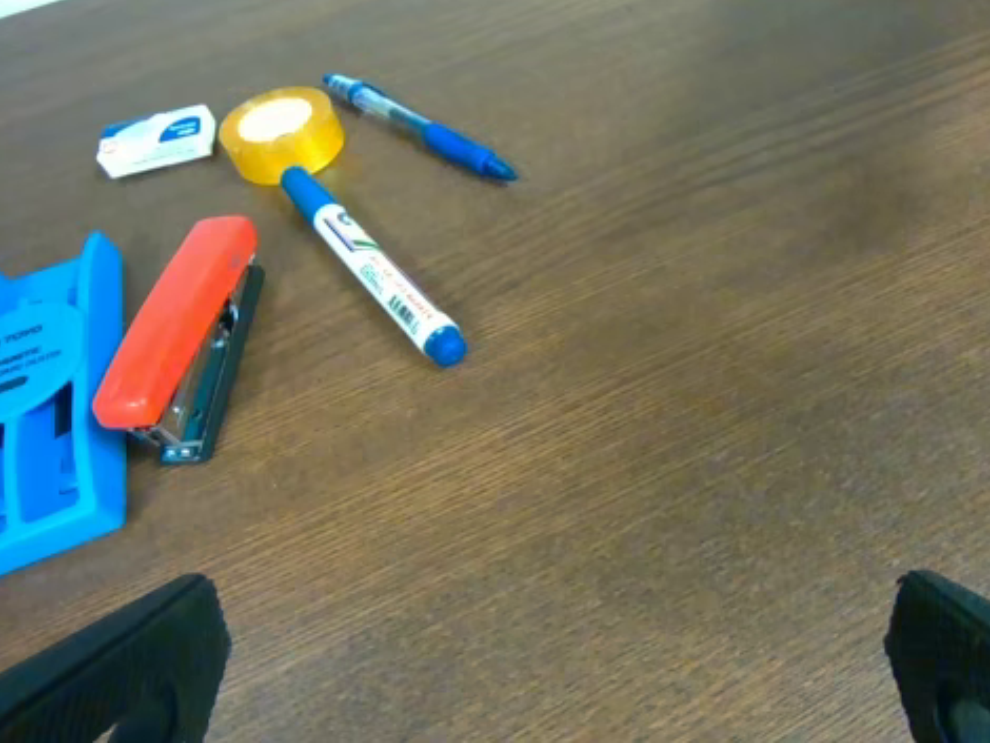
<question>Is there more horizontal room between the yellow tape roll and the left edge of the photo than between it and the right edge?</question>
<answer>No.</answer>
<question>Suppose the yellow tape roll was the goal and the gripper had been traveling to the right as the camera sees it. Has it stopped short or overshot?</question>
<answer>Overshot.</answer>
